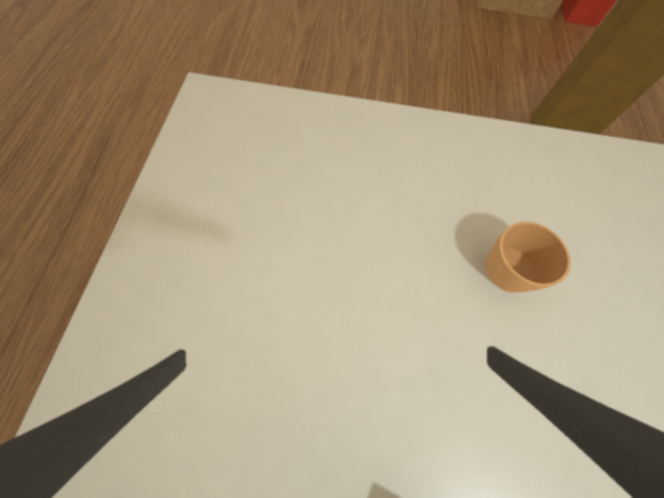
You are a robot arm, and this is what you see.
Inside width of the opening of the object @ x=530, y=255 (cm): 5.8
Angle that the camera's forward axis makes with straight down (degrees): 25
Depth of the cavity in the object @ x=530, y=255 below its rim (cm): 3.9
